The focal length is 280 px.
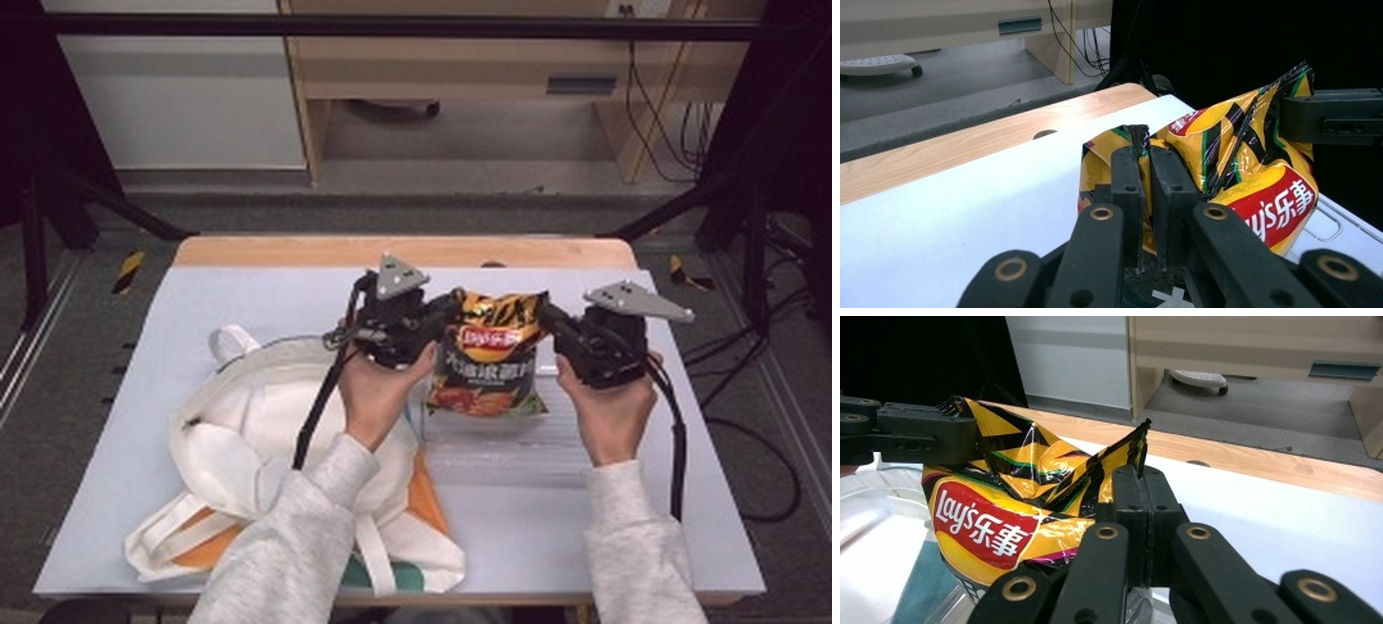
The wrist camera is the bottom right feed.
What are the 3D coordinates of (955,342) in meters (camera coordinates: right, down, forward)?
(-0.746, -0.613, 1.330)

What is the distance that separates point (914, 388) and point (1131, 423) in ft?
3.589

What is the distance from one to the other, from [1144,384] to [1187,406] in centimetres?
29.8

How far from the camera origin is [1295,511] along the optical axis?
0.323 m

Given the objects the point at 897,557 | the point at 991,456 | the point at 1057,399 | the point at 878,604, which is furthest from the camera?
the point at 1057,399

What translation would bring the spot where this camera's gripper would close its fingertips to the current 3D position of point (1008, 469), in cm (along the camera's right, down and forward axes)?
(-6.8, -0.7, 4.7)

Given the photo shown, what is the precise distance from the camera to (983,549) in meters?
0.127

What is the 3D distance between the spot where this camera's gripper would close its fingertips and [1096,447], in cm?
34.5

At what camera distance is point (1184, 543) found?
65 mm

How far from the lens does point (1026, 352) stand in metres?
1.613

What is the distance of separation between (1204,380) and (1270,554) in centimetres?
162.0

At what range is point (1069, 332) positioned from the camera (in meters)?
1.436

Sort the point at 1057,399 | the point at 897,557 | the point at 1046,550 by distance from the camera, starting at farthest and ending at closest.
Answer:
the point at 1057,399
the point at 897,557
the point at 1046,550

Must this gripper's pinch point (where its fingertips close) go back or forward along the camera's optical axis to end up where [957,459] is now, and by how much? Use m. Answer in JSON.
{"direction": "forward", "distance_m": 0.024}

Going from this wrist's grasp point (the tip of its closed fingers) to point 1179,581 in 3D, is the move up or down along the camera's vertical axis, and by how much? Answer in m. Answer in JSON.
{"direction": "down", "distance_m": 0.022}

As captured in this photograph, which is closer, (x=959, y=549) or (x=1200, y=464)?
(x=959, y=549)

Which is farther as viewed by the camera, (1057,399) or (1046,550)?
(1057,399)

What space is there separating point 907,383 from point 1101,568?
159.5 cm

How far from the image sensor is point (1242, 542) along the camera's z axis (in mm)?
299

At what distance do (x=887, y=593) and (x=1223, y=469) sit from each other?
434 mm

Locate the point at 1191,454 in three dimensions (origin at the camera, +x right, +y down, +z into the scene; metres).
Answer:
(0.128, -0.023, 0.443)

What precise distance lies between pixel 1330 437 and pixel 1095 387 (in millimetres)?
1225

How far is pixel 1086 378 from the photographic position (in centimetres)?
157.6

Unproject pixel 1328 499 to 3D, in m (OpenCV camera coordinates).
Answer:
(0.263, 0.035, 0.334)

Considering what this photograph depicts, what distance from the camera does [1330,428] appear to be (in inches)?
55.31

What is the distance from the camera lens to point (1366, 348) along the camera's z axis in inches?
39.90

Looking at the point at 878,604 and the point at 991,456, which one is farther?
the point at 878,604
